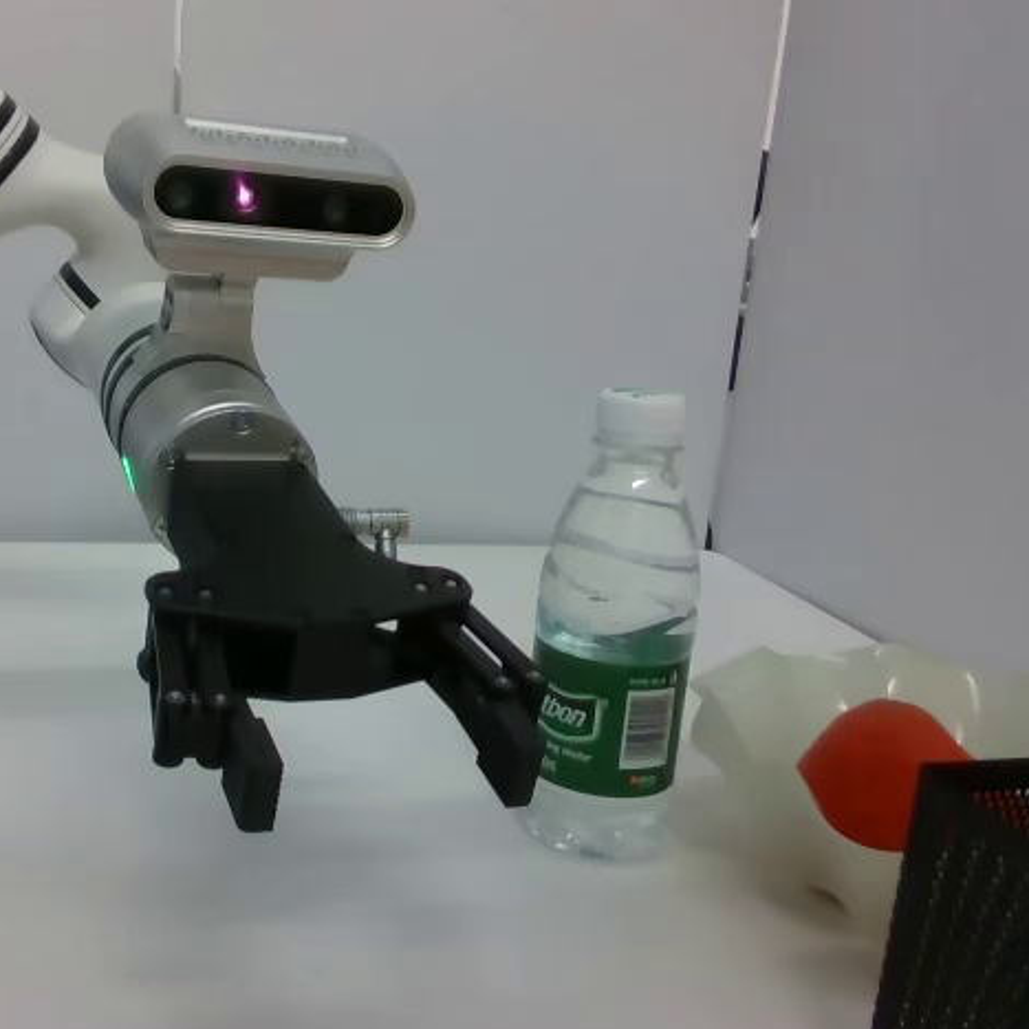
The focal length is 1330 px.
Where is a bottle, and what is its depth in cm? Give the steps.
Pixel: (613, 664)
Endpoints: (599, 855), (632, 392)
Span in pixels = sqrt((632 - 599)^2 + (855 - 392)^2) = 464 px
Physical span: about 17.9 cm
Depth = focal length * physical span / span in pixels = 1330 * 17.9 / 464 = 51.3 cm
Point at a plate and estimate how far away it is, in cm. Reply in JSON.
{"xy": [763, 717], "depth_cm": 57.2}
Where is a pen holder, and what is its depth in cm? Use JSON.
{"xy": [961, 926], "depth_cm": 33.5}
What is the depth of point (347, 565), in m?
0.380
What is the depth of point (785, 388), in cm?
92.3
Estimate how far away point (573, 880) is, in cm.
50.4
